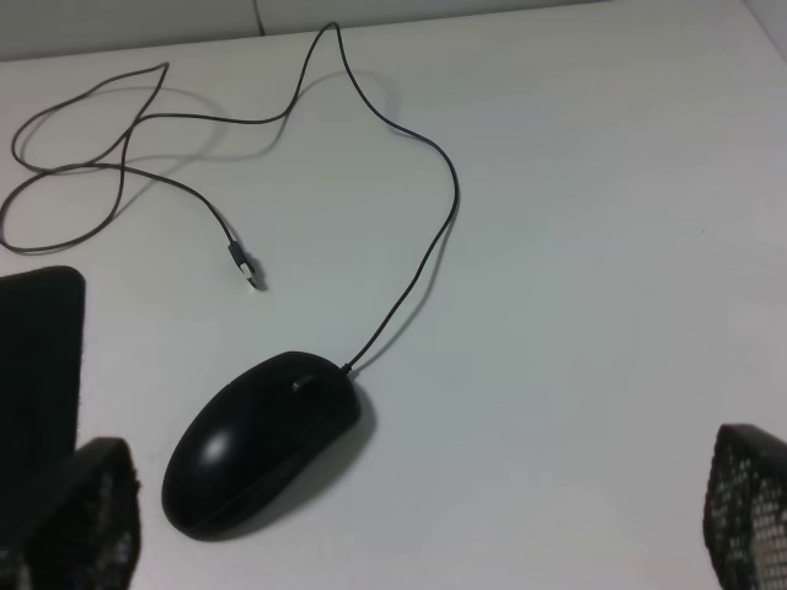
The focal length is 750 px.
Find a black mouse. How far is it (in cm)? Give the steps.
Location: (272, 420)
Edge pixels: (168, 517), (334, 364)
Size in the image = sqrt((334 - 168)^2 + (517 - 364)^2) = 226 px
True size: about 11.1 cm
Depth = focal length * true size / size in the image = 750 * 11.1 / 226 = 36.8 cm
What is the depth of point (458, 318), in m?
0.455
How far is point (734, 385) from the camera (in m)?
0.420
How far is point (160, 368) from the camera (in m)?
0.442
